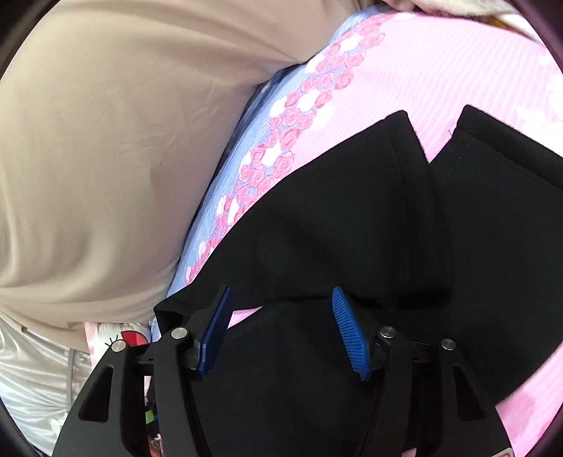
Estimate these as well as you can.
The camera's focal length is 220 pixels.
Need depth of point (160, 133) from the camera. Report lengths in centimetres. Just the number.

27.8

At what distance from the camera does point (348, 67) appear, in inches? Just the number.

7.7

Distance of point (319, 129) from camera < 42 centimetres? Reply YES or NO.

YES.

